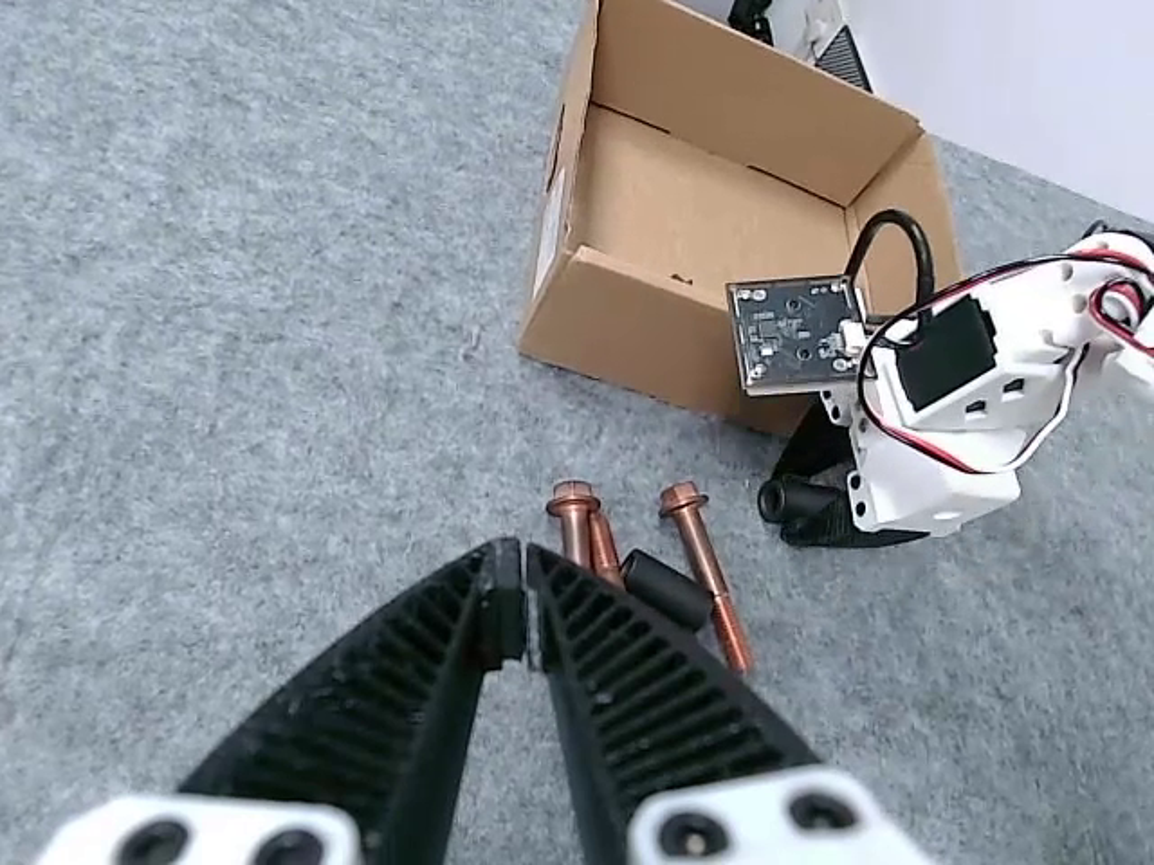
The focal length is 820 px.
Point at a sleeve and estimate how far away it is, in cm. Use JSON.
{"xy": [662, 584], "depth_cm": 29.5}
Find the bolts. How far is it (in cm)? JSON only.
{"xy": [704, 564], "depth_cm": 31.1}
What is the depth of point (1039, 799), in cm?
31.4
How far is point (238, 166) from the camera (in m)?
0.365
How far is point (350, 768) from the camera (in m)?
0.086
